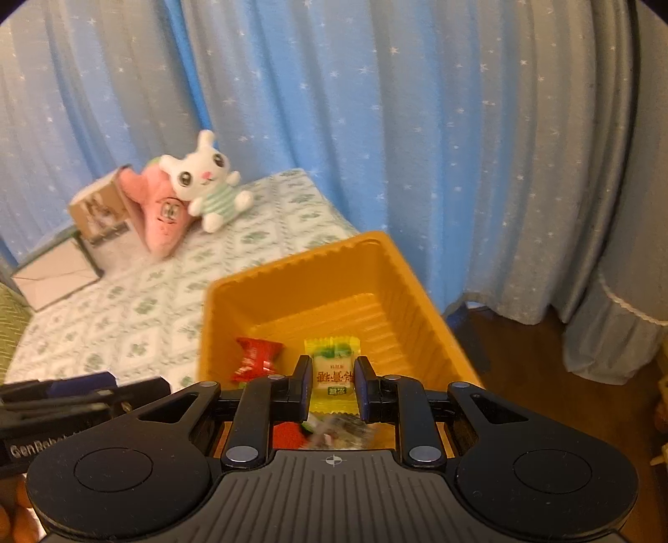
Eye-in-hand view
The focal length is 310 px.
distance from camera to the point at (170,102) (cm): 56
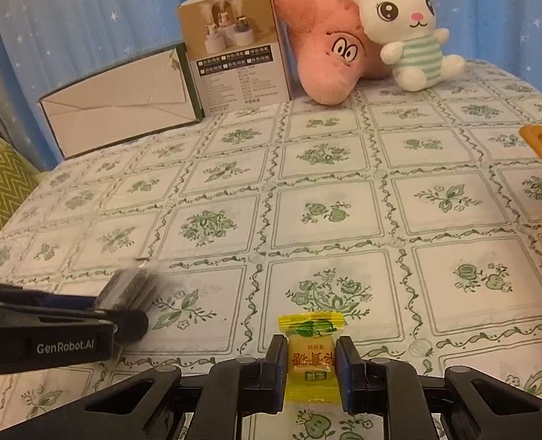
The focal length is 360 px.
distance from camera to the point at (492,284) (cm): 20
